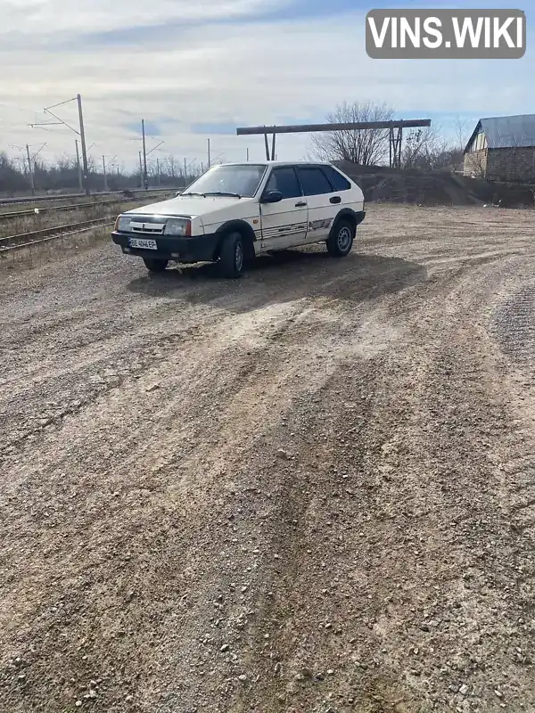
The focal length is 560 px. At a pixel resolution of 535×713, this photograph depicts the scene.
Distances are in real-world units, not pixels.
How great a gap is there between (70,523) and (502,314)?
5.11m

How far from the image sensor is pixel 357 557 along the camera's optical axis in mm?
2523

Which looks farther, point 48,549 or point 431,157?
point 431,157

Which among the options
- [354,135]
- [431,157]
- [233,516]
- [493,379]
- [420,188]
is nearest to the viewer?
[233,516]

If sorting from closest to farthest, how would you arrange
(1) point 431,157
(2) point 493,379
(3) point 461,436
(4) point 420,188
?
(3) point 461,436, (2) point 493,379, (4) point 420,188, (1) point 431,157

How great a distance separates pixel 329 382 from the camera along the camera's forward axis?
170 inches

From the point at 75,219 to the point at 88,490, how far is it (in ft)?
67.8

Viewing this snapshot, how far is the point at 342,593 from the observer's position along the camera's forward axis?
233 cm

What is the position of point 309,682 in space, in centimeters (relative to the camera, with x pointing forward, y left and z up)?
(198, -15, -115)

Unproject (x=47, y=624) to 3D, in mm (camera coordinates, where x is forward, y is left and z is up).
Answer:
(2172, 850, -1037)

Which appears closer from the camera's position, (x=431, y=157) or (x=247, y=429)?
(x=247, y=429)

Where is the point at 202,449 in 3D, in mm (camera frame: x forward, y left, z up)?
(3359, 387, -558)

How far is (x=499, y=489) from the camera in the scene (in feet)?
9.70

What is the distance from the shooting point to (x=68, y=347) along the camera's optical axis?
16.8ft

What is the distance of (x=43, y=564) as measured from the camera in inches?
96.8

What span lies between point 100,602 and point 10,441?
1.54 m

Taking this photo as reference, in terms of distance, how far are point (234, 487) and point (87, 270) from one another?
7081 mm

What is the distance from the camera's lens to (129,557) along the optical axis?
8.22 feet

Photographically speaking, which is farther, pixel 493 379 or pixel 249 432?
pixel 493 379

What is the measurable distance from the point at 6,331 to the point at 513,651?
5.14 m

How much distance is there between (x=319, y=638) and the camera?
2.13m

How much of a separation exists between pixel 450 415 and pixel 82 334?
3.56 meters

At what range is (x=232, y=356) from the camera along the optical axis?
490 cm
